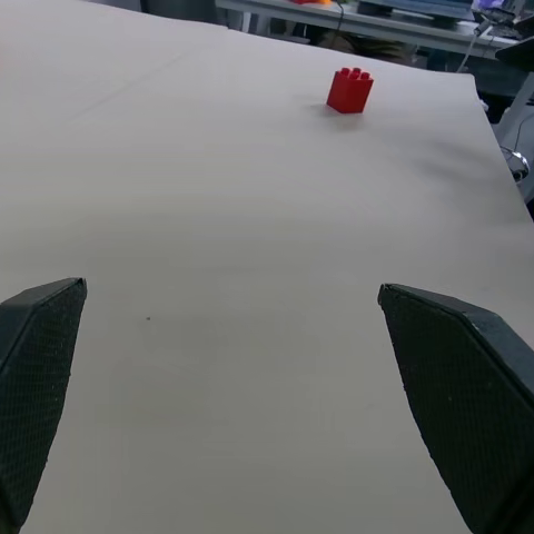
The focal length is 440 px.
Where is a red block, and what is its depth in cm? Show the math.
Position in the image: (350, 88)
Opposite edges: (342, 113), (357, 68)
Span in the image = √((357 − 342)² + (113 − 68)²) = 47 px
Actual span ≈ 4.9 cm
Depth = focal length × actual span ÷ span in the image = 440 × 4.9 ÷ 47 = 45.9 cm
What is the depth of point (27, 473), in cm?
7.0
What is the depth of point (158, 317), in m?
0.214
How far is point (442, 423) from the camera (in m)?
0.077
